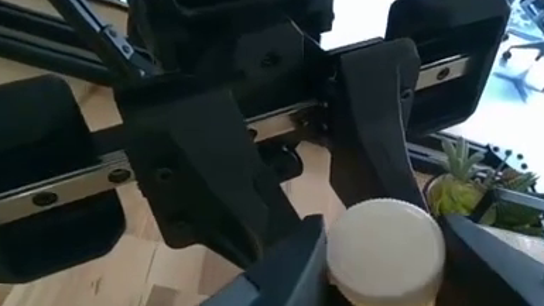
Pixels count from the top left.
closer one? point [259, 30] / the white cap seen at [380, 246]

The white cap seen at [380, 246], it seems.

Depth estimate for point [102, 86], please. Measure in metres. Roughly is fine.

Somewhere near 0.52 metres.

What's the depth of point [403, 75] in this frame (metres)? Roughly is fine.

The camera is 0.15 metres from point [403, 75].

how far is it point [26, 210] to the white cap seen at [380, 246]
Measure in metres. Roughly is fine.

The distance is about 0.12 metres.

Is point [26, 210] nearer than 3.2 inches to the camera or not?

no

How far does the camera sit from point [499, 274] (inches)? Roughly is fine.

Around 3 inches.

